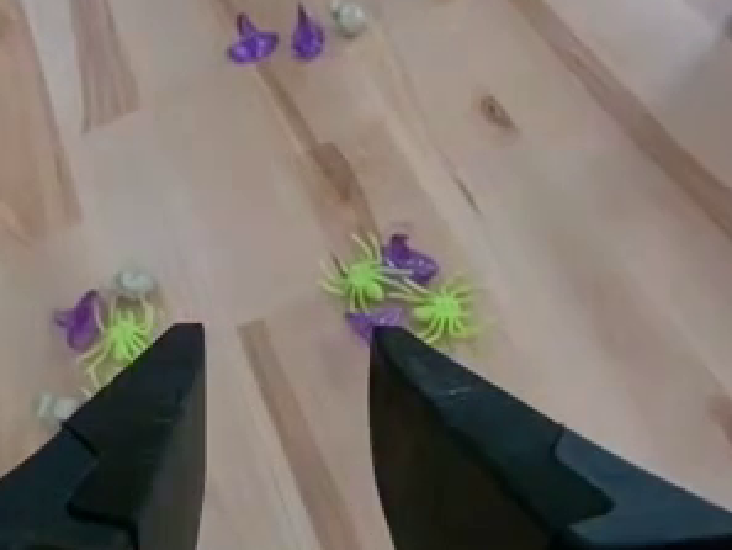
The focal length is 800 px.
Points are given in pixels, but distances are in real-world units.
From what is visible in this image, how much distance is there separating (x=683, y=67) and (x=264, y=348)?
0.635 ft

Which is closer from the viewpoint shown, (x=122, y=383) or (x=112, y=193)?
(x=122, y=383)

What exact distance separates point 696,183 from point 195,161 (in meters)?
0.190

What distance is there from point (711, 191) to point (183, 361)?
0.253 m

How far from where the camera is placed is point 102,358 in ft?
0.951

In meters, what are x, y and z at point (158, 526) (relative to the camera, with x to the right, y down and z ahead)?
(-0.017, 0.021, 0.064)

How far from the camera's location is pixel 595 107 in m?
0.323

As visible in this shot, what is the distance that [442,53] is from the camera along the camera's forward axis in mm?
348

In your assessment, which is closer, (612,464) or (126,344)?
(612,464)

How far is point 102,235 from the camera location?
321mm

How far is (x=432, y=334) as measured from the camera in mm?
281

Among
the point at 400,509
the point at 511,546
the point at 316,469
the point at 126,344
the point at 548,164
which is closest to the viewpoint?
the point at 511,546

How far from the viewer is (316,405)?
10.74 inches

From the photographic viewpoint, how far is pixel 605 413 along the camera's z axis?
0.860 ft

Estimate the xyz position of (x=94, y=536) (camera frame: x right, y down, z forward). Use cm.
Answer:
(-1.9, 1.8, 5.4)

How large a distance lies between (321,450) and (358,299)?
5.6cm

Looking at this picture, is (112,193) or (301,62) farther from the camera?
(301,62)

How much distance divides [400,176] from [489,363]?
8.4 centimetres

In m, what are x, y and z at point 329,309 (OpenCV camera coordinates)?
(-0.014, 0.012, 0.291)

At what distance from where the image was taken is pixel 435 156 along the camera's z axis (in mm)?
321

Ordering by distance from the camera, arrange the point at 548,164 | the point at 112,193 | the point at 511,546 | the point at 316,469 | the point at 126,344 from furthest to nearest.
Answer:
1. the point at 112,193
2. the point at 548,164
3. the point at 126,344
4. the point at 316,469
5. the point at 511,546

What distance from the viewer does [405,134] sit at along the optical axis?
328 mm

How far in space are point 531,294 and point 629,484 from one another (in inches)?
8.56
